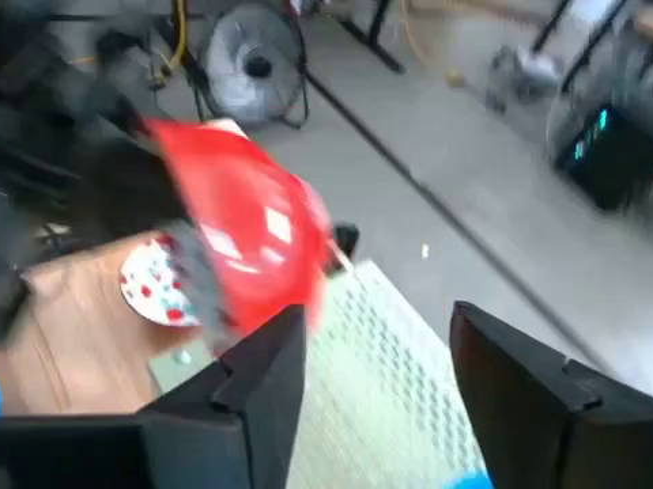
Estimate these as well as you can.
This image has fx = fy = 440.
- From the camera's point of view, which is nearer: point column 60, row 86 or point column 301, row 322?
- Point column 301, row 322.
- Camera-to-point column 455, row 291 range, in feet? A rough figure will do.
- 6 feet.
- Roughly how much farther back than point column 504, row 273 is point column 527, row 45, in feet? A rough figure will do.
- 6 feet.
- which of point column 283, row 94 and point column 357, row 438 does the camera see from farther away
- Point column 283, row 94.
